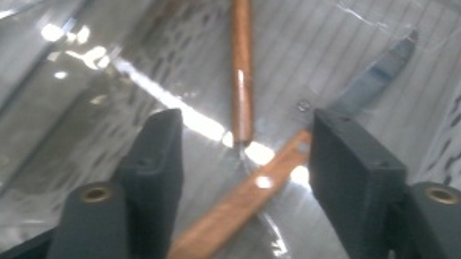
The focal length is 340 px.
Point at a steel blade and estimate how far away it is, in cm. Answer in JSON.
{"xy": [376, 78], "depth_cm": 21.0}
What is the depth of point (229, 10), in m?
0.218
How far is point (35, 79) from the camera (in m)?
0.133
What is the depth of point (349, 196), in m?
0.079
